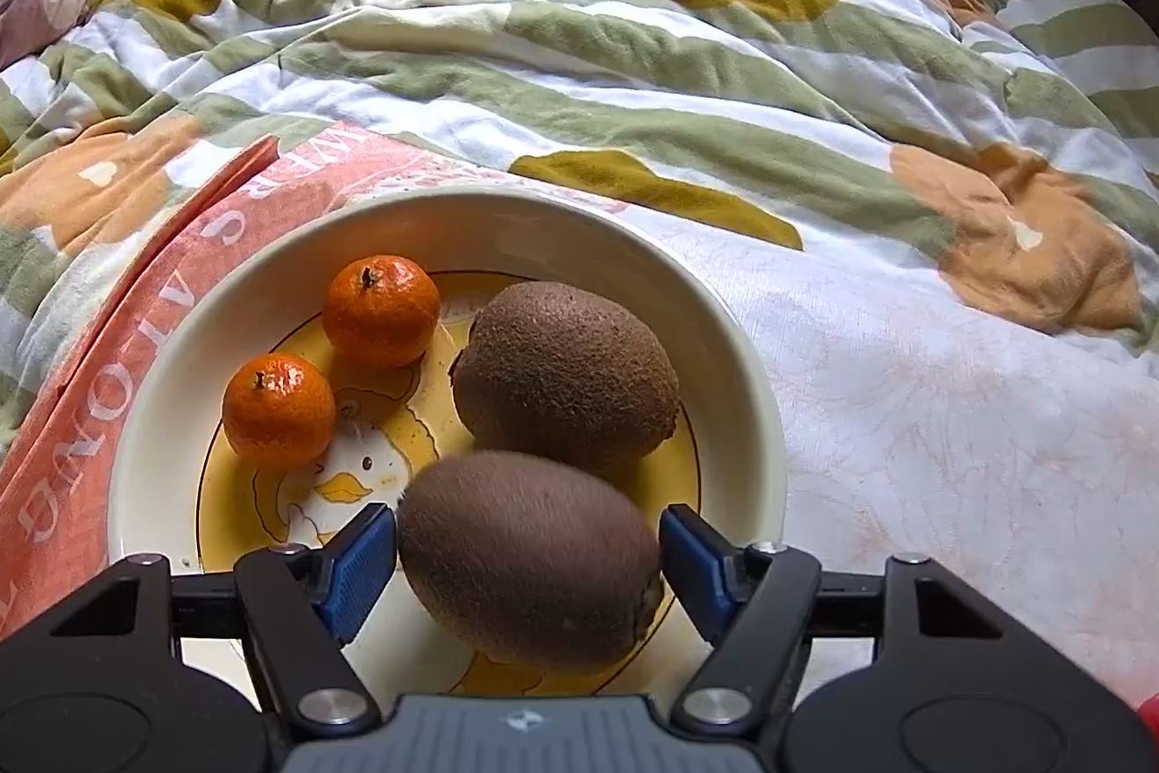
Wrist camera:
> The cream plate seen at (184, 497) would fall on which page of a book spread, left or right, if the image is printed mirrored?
right
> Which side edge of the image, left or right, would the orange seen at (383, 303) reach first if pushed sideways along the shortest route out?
left
